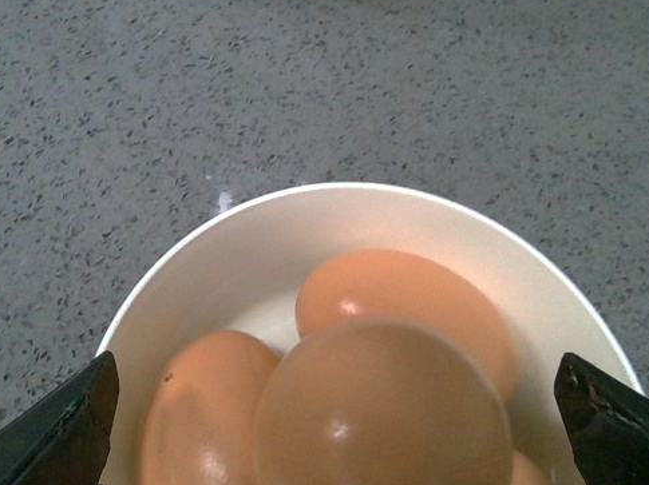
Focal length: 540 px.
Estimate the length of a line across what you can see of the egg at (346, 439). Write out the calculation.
True size ≈ 4.1 cm
Edges: (256, 439), (510, 439)
Apparent size = 510 − 256 = 254 px
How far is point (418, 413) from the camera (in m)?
0.08
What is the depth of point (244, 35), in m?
0.22
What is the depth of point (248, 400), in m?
0.11
